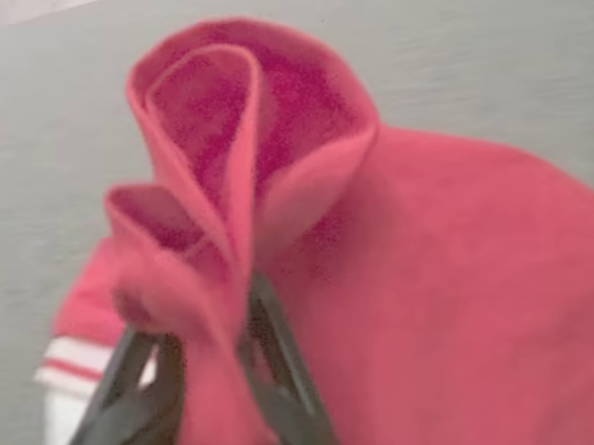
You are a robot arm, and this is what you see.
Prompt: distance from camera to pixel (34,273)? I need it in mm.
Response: 278 mm

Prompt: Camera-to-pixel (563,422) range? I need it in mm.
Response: 152 mm

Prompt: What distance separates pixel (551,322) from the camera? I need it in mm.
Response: 171 mm

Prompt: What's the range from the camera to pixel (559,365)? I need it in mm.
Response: 162 mm

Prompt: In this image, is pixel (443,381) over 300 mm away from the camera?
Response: no

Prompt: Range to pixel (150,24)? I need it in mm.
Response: 394 mm

